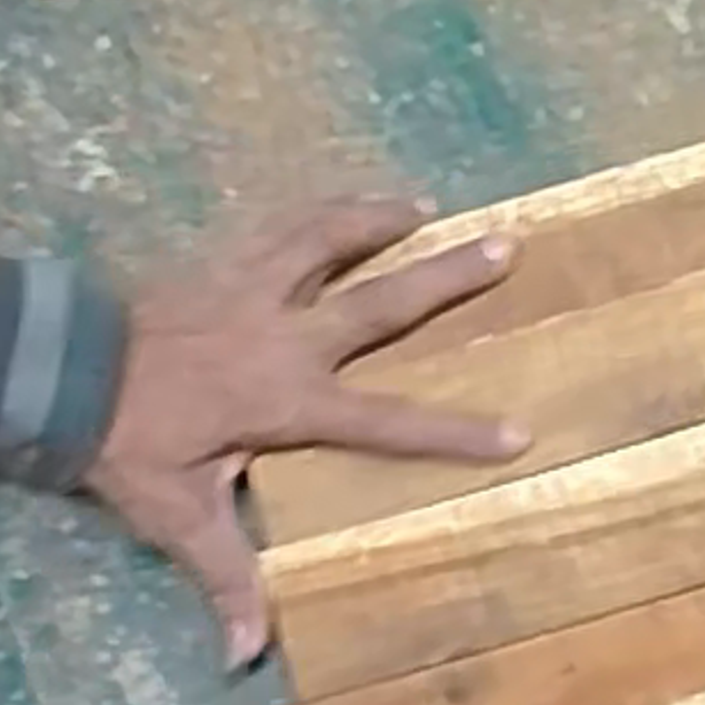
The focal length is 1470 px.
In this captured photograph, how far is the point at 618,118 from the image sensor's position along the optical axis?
1.947 feet

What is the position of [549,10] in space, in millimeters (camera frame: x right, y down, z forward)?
(81, -138, 611)

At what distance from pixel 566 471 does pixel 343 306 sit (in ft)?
0.326

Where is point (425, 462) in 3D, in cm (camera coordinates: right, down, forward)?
(2.6, 3.9, 52.2)

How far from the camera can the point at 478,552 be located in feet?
1.670

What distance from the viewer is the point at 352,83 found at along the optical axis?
1.980 feet

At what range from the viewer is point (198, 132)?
602 mm

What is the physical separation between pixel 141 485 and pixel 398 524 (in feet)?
0.293

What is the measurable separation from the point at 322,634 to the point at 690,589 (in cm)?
12.9

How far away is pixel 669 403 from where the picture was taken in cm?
52.3

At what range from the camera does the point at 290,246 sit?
1.773 ft

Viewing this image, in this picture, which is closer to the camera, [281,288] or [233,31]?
[281,288]

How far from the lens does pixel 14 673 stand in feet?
1.703

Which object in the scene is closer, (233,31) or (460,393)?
(460,393)

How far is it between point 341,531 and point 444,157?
0.164 m

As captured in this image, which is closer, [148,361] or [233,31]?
[148,361]

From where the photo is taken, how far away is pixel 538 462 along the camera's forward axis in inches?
20.39

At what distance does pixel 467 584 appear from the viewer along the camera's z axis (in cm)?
50.5

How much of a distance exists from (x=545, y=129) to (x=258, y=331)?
15.4cm

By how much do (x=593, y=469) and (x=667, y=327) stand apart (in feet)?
0.202

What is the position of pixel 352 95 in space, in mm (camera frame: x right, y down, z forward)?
(1, -101, 602)
